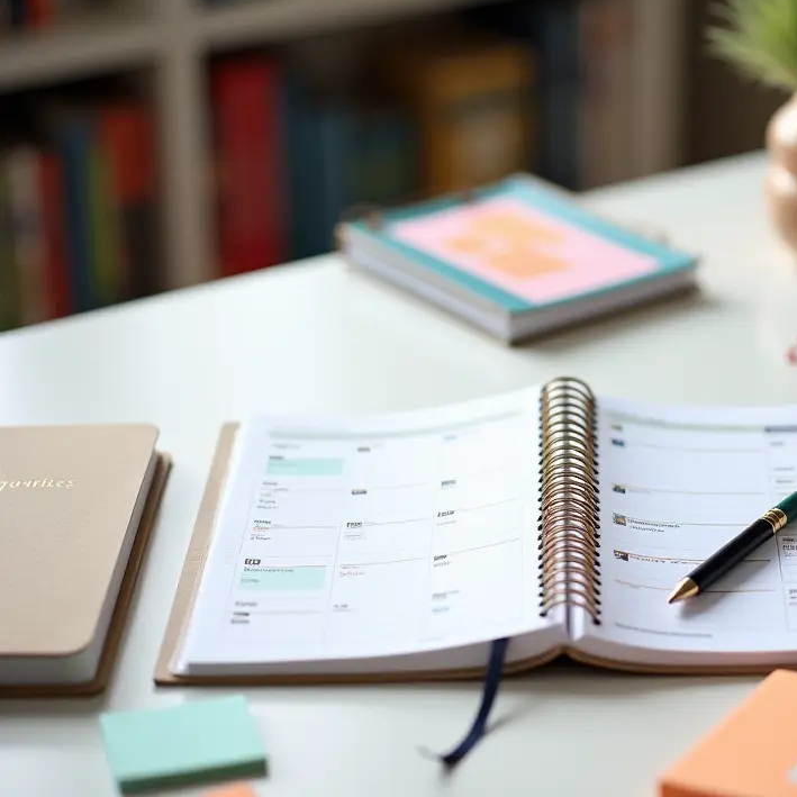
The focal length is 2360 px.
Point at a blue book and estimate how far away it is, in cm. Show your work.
Location: (517, 256)
Endpoints: (341, 238), (693, 277)
Apparent size = sqrt((693 - 341)^2 + (277 - 238)^2) = 354 px
Actual size: about 20.4 cm
Depth = focal length * actual size / apparent size = 2360 * 20.4 / 354 = 136.0 cm
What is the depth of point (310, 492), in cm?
109.3
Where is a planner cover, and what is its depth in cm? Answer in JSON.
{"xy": [246, 680], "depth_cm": 97.9}
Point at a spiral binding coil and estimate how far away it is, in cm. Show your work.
Location: (568, 499)
Endpoints: (565, 377), (572, 605)
Apparent size = sqrt((572 - 565)^2 + (605 - 377)^2) = 228 px
Actual size: about 10.3 cm
Depth = focal length * actual size / apparent size = 2360 * 10.3 / 228 = 106.6 cm
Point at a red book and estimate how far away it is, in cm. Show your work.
Location: (247, 164)
Endpoints: (245, 59), (250, 270)
Apparent size = sqrt((250 - 245)^2 + (270 - 59)^2) = 211 px
Actual size: about 19.5 cm
Depth = focal length * actual size / apparent size = 2360 * 19.5 / 211 = 218.1 cm
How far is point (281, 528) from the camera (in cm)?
106.6
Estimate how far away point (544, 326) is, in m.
1.29
